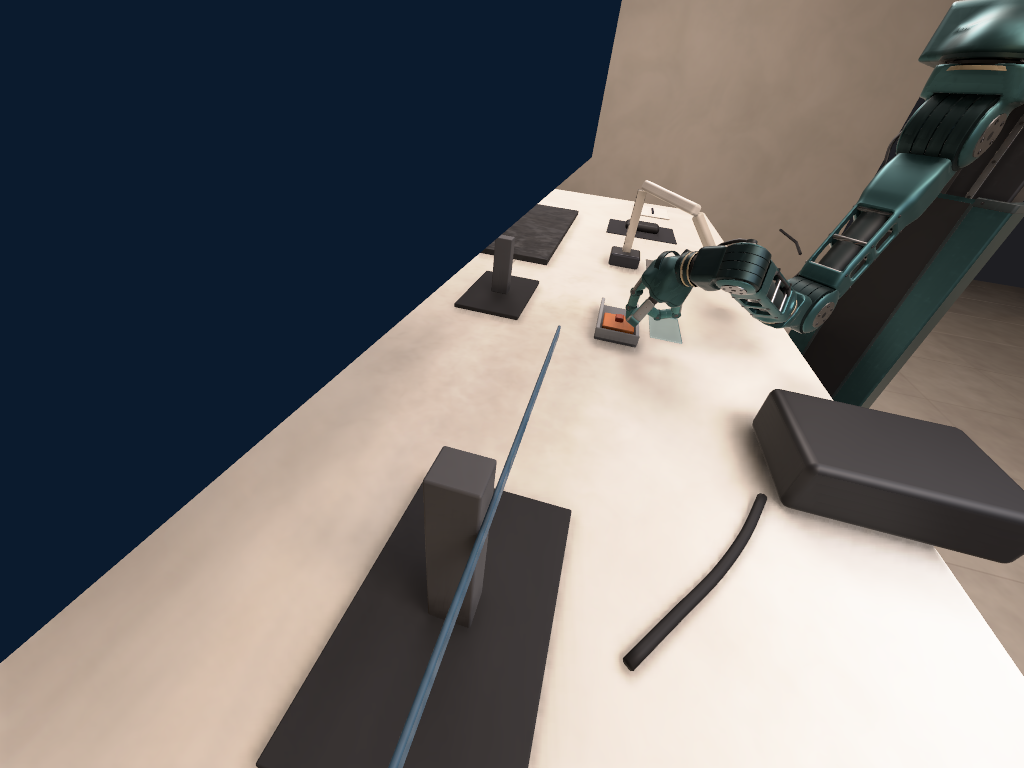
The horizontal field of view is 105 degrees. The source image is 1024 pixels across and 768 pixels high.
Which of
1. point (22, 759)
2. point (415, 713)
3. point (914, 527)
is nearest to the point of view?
point (415, 713)

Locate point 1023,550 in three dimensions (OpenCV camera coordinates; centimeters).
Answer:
(58.6, 19.1, 45.3)

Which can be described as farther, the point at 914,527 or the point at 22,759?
the point at 914,527

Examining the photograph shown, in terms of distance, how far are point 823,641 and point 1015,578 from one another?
170.4 cm

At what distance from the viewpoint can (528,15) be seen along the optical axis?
11.9 cm

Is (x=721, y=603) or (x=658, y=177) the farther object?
(x=658, y=177)

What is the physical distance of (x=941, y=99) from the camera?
2.138 feet

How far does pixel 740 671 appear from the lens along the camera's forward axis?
0.353 meters

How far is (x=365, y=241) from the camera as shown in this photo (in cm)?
6.6

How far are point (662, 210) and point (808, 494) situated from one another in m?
1.971

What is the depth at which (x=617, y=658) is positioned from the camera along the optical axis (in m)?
0.352

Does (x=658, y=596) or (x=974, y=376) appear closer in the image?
(x=658, y=596)

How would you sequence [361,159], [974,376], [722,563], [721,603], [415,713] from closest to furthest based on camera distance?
[361,159] → [415,713] → [721,603] → [722,563] → [974,376]

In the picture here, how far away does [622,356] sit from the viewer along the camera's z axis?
2.604 feet

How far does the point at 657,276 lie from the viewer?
70.7 centimetres

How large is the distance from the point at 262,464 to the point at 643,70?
13.079ft

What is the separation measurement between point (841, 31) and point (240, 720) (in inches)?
176.30

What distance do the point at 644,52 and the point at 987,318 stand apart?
374.0cm

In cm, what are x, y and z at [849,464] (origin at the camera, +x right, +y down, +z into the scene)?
(40.6, 9.7, 47.5)

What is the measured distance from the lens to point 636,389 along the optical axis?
0.703 metres

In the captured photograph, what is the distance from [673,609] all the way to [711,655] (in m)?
0.045

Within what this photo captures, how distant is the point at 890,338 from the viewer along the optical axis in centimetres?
91.0

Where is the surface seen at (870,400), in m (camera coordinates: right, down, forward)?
(0.916, 0.042, 1.009)
